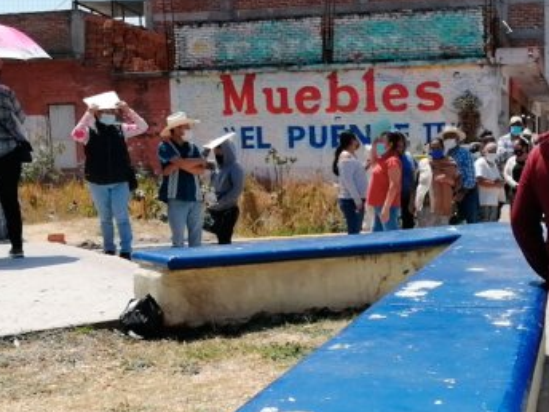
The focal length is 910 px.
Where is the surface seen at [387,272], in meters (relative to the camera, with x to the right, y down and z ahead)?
(0.85, 0.50, 6.82)

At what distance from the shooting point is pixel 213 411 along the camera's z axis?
452 centimetres

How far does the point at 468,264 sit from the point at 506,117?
1922cm

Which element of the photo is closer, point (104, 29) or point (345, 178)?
point (345, 178)

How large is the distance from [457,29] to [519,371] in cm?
1985

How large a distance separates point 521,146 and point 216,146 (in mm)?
4673

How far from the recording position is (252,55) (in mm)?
23574

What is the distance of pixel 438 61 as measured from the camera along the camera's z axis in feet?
71.3

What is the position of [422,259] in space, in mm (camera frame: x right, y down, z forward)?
(1119, 405, 6812)

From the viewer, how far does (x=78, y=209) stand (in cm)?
1862

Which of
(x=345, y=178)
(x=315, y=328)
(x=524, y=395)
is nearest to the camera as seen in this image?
(x=524, y=395)

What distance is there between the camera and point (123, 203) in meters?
8.57

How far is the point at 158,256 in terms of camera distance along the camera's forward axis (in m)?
6.27

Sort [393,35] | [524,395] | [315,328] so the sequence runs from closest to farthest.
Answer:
[524,395] < [315,328] < [393,35]

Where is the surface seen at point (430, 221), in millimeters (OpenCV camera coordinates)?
(1798, 175, 10387)

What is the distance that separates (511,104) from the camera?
28.2 meters

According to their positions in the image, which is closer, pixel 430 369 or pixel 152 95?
pixel 430 369

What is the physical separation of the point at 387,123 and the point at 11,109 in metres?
15.6

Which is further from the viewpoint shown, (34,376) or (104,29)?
(104,29)

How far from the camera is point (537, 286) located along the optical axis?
424 centimetres

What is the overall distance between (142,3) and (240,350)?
33.9 metres

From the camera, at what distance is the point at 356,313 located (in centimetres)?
669

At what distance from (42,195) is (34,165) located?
13.4 feet
